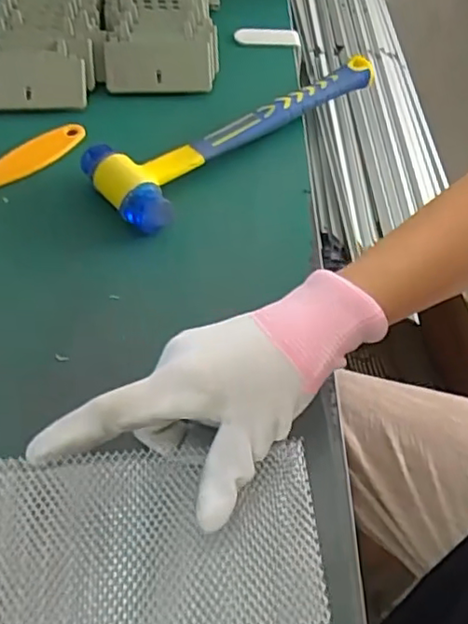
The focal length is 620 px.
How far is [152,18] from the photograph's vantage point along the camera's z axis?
1.679 feet

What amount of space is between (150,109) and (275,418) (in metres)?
0.325

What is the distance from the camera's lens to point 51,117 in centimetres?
49.5

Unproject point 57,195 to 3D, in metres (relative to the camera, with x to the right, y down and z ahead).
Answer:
(-0.122, -0.082, 0.442)

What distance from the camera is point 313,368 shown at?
0.293 m

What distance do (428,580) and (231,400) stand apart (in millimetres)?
297

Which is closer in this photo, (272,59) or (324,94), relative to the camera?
(324,94)

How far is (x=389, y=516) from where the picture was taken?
50.3 centimetres

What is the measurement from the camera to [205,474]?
0.292 meters

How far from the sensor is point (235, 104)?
1.772 feet

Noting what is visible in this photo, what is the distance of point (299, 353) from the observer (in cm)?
29.2

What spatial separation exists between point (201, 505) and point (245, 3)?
0.522 meters

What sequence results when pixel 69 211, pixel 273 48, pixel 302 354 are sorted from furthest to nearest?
pixel 273 48
pixel 69 211
pixel 302 354

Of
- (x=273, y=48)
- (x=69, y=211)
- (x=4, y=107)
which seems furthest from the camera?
(x=273, y=48)

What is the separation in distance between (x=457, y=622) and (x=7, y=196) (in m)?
0.429

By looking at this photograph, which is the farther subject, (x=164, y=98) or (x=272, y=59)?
(x=272, y=59)

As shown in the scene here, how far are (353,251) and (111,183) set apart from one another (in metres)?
0.268

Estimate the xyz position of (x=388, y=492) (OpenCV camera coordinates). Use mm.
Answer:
(127, 147, 506)

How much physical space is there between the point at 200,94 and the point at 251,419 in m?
0.330

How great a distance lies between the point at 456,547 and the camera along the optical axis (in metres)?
0.474

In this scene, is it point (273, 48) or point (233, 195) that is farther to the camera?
point (273, 48)

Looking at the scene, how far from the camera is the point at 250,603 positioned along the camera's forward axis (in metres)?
0.294

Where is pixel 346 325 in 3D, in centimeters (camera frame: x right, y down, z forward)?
(5.5, 0.7, 29.9)
